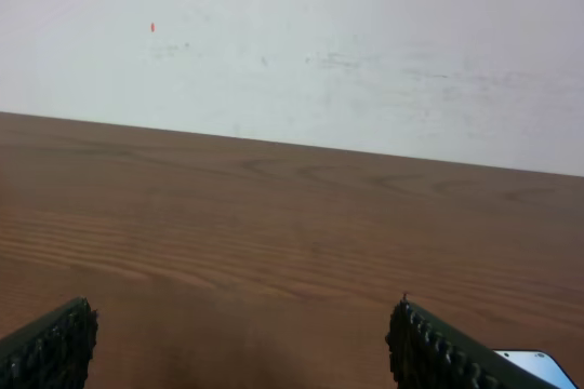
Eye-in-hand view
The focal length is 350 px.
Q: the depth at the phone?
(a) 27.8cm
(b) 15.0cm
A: (a) 27.8cm
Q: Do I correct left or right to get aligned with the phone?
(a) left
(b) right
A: (b) right
